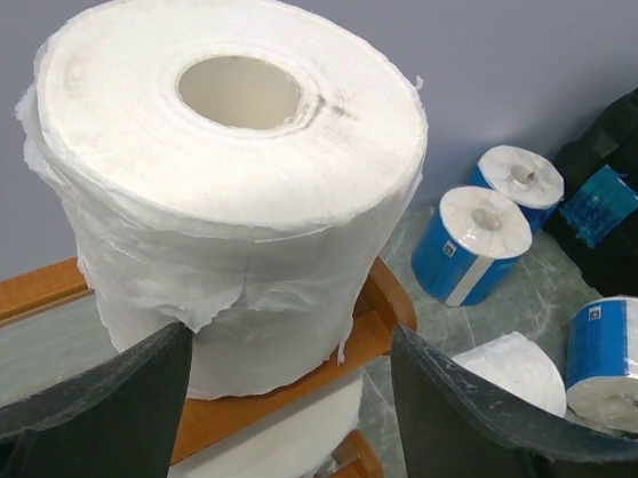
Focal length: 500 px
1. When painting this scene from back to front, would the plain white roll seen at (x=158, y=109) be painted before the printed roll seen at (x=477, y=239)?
No.
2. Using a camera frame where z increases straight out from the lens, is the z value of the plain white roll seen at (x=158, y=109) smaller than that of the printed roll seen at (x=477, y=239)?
Yes.
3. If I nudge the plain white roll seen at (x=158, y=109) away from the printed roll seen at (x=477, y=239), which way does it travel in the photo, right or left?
Left.
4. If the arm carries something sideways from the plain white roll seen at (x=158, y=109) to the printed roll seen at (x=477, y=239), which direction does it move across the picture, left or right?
Right.
